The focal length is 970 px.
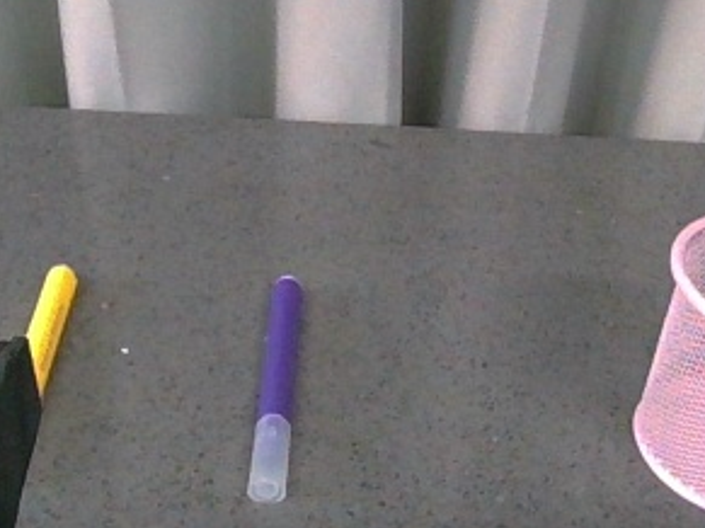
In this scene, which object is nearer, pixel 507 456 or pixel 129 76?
pixel 507 456

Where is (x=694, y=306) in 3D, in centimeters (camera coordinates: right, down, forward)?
(12.8, 1.5, 36.8)

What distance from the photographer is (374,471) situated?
420mm

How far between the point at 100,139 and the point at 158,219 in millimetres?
109

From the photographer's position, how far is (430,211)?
58.6cm

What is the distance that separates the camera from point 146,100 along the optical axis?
661 mm

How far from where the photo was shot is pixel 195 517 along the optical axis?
0.395m

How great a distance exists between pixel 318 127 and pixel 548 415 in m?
0.292

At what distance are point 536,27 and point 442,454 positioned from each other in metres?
0.313

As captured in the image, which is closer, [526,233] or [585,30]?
[526,233]

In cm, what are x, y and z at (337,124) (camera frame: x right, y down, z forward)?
(-1.0, -9.8, 67.0)

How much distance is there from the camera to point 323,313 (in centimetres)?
50.1

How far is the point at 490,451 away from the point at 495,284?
122 millimetres

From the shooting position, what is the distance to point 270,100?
70.2 centimetres

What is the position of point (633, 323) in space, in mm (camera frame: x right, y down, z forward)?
(146, 30, 510)

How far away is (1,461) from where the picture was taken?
93 mm

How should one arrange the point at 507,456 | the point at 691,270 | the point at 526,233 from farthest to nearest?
the point at 526,233, the point at 507,456, the point at 691,270

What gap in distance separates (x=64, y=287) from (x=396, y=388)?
17.5 centimetres

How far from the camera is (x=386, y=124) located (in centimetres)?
67.5

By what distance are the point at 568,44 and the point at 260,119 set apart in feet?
0.712

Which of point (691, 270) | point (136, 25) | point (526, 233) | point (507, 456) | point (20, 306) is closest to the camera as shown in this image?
point (691, 270)

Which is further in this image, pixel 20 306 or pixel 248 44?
pixel 248 44

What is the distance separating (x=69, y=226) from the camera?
552 millimetres
